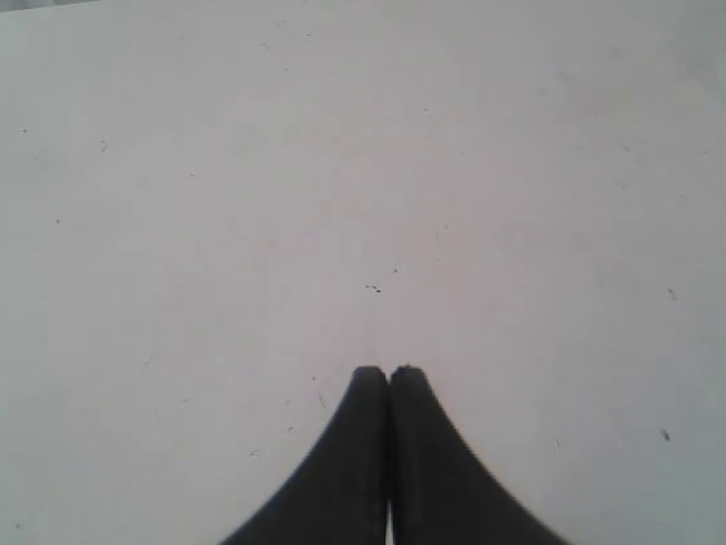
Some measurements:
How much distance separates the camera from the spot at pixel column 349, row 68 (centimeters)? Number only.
49.0

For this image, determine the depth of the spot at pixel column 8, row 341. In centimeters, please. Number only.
32.1

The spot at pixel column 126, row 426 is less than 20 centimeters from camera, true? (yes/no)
No.

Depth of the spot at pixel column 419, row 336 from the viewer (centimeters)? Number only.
29.3

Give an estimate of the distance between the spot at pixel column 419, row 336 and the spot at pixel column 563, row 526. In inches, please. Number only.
3.9

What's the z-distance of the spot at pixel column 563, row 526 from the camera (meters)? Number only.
0.227

